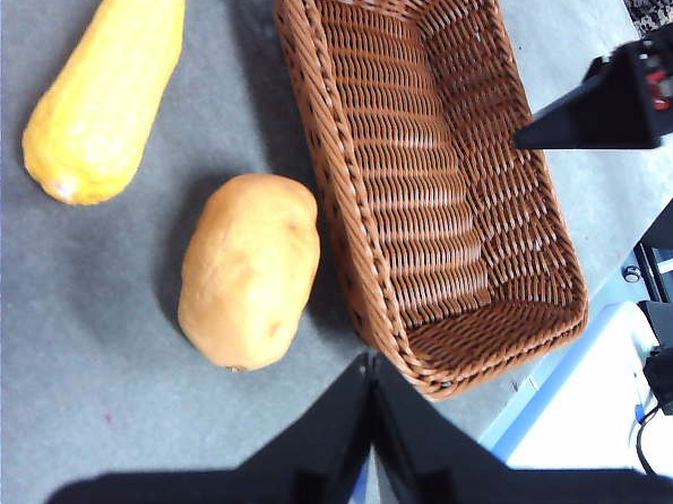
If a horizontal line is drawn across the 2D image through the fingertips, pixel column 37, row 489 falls below it.
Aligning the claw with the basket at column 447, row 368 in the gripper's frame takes 3.9 centimetres right and 6.9 centimetres down.
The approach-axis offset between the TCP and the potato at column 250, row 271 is 8.6 centimetres.
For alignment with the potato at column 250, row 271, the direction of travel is left.
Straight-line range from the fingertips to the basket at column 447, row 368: 13.6 centimetres.
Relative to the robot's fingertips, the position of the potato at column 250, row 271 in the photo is higher.
